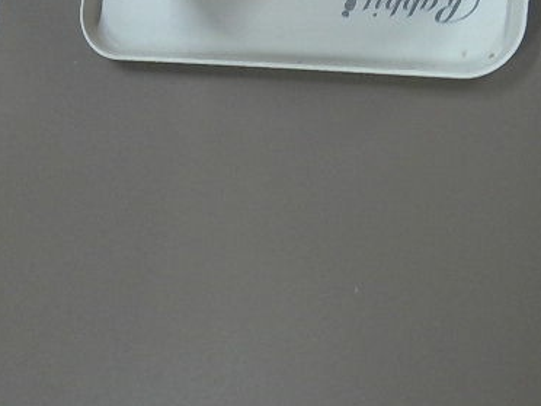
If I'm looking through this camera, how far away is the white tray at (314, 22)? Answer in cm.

43.9

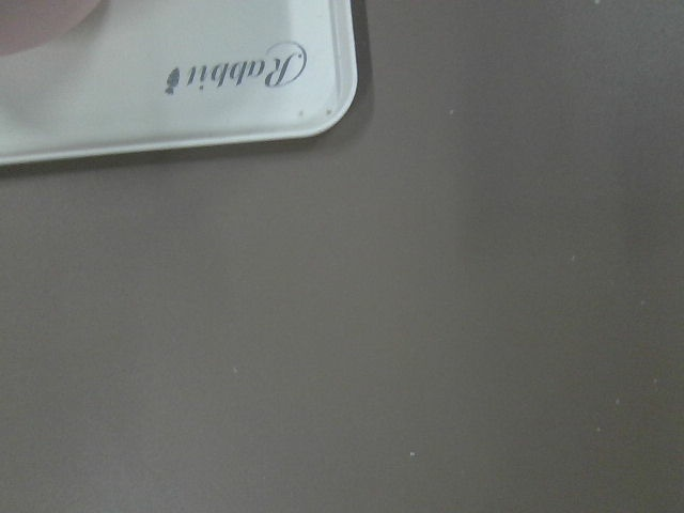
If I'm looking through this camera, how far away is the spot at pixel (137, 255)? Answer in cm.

30.1

